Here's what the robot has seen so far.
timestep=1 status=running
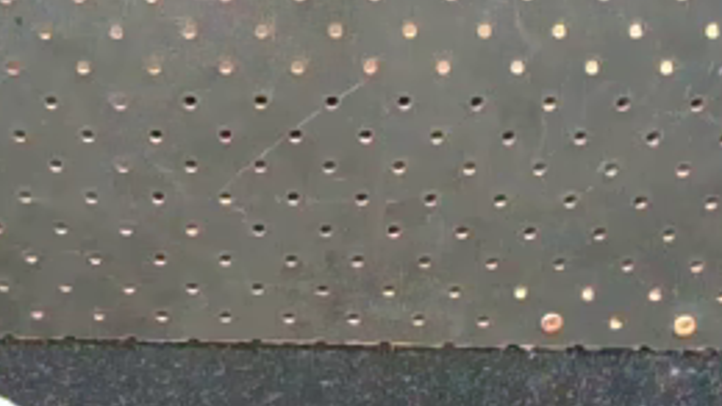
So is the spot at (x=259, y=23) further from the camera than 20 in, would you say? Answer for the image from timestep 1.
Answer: No
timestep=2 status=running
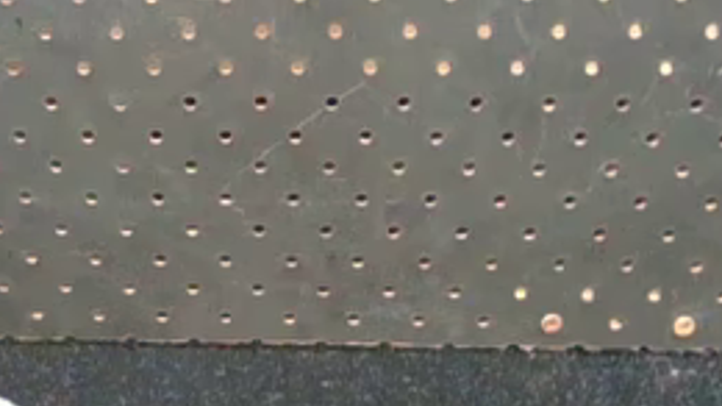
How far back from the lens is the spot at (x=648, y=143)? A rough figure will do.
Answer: 14 in
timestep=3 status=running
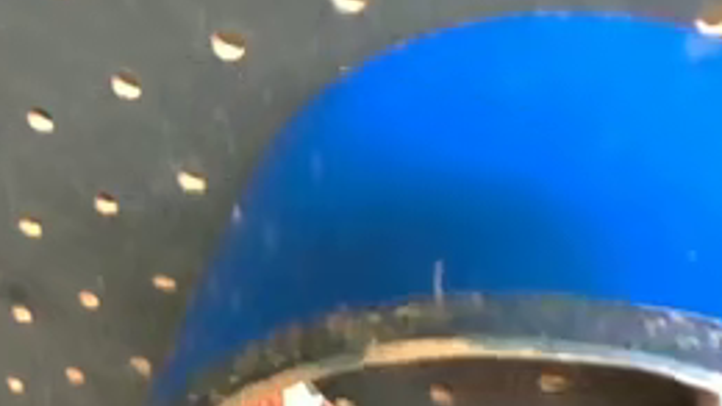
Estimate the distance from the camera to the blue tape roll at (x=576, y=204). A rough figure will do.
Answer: 3 in
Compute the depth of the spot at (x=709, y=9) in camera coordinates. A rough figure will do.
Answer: 4 in
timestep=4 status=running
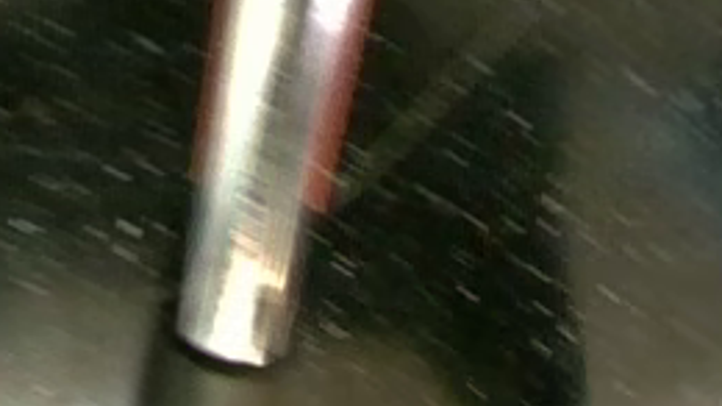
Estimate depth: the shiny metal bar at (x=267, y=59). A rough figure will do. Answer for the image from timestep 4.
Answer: 3 in
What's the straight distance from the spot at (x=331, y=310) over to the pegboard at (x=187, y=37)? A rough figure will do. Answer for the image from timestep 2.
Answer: 5 in
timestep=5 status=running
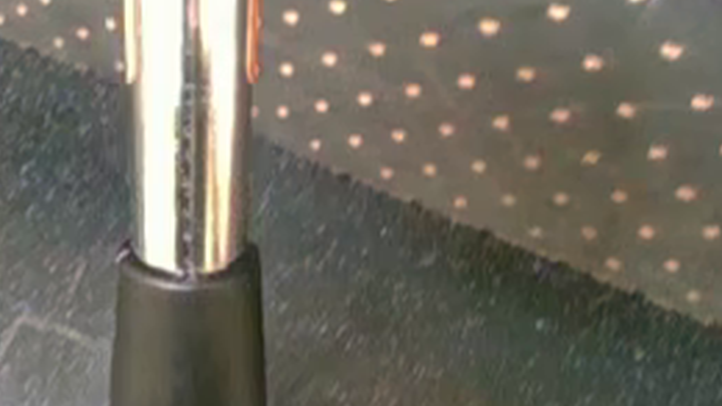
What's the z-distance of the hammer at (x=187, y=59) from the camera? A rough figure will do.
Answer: 3 in
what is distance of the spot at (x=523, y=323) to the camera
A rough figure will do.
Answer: 12 in
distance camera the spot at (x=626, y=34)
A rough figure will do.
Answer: 9 in
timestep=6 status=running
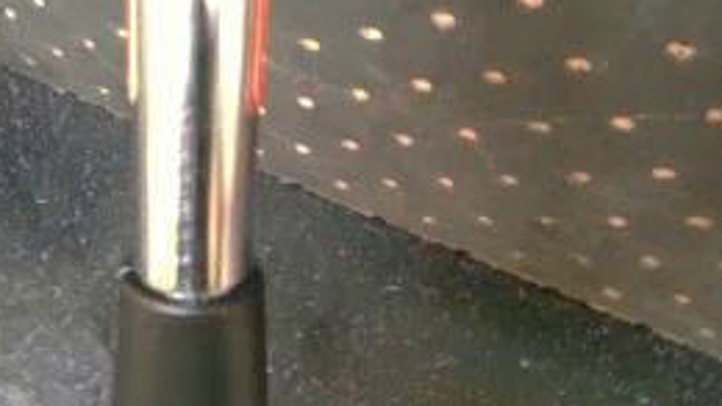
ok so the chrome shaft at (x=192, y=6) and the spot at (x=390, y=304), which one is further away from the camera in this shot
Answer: The spot at (x=390, y=304)
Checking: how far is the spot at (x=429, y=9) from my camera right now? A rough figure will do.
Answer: 7 in
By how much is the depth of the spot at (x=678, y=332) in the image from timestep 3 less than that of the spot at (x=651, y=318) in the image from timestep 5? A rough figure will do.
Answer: 10 in
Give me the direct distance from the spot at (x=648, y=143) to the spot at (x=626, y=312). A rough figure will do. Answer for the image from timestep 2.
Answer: 3 in
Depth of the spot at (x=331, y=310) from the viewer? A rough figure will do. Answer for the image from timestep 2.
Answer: 14 in
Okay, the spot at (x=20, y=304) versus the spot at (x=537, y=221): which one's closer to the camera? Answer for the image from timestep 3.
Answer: The spot at (x=537, y=221)
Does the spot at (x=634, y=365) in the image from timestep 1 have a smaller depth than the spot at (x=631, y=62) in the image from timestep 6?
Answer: No
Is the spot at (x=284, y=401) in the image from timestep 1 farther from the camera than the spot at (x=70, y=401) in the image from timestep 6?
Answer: Yes
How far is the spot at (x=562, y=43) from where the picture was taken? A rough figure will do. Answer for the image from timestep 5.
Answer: 9 in
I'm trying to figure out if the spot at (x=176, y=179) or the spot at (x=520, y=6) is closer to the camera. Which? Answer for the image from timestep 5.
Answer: The spot at (x=176, y=179)
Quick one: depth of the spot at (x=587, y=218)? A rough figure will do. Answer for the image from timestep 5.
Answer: 11 in
